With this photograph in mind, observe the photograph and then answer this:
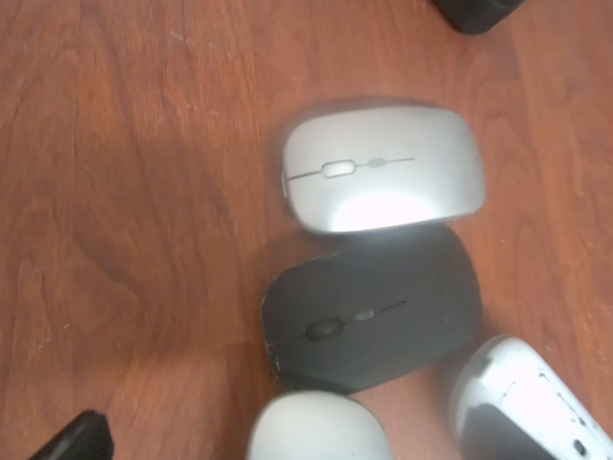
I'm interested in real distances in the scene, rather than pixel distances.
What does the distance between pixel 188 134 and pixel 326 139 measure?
6.8cm

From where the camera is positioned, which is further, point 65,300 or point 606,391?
point 606,391

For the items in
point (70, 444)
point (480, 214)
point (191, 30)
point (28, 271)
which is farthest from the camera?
point (480, 214)

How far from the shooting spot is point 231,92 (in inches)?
7.52

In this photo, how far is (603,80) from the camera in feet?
0.847

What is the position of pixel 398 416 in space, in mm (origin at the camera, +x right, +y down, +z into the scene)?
(43, 83, 189)

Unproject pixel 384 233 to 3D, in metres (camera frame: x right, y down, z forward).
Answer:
(0.036, 0.001, 0.180)

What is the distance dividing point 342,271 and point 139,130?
0.375 feet

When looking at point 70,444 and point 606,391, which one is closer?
point 70,444

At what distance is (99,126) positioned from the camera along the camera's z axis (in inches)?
6.79

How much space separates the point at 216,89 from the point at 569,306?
22.5 centimetres

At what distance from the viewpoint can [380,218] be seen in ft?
0.584

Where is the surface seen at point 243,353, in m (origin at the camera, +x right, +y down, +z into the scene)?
(-0.029, 0.052, 0.175)

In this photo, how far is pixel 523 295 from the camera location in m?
0.217

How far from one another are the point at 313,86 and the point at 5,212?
156 millimetres

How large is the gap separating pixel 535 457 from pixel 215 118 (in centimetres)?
17.0

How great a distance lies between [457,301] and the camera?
0.182m

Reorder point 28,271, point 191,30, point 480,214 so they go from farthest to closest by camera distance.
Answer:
point 480,214
point 191,30
point 28,271

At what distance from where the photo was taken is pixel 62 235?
0.162 m

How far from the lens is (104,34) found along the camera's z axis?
0.587 ft

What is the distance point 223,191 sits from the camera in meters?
0.183

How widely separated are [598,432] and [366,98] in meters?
0.188

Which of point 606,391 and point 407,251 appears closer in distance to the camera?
point 407,251
